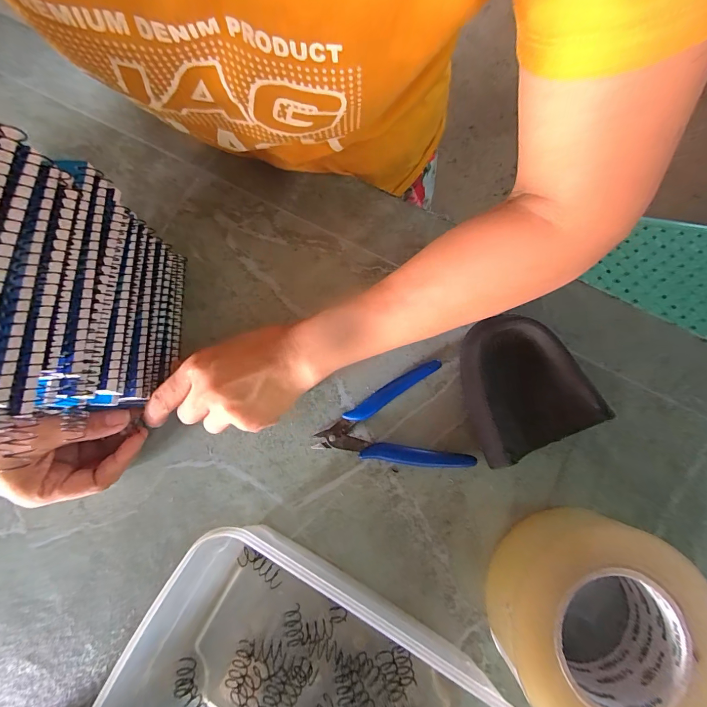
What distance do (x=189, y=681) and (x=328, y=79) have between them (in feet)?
1.328

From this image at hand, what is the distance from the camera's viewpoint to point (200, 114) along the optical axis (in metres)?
0.234

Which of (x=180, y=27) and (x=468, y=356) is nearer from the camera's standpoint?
(x=180, y=27)

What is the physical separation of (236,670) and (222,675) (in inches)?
0.55

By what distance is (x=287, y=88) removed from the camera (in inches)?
7.62

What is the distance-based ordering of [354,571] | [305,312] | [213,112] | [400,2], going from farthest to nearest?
1. [305,312]
2. [354,571]
3. [213,112]
4. [400,2]

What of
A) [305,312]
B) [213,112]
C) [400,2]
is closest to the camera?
[400,2]

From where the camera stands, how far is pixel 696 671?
218 millimetres

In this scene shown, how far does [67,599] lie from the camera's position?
278 millimetres

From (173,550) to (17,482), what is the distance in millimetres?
117

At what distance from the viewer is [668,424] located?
303 mm

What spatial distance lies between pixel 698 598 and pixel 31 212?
451mm

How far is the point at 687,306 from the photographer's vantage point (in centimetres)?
60.9

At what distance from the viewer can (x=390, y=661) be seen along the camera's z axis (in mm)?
254

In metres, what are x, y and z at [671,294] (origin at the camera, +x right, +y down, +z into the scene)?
(0.542, -0.100, 0.596)

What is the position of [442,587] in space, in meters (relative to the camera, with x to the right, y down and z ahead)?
(0.069, 0.181, 0.273)

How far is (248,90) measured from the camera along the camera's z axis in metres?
0.203

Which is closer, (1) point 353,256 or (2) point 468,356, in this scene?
(2) point 468,356

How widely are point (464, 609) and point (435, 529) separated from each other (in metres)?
0.060

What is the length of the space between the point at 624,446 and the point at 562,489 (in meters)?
0.065

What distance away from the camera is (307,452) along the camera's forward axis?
0.293 meters

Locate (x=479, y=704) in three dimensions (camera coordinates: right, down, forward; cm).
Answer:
(8.6, 23.9, 24.0)

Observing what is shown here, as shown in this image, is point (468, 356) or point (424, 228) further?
point (424, 228)
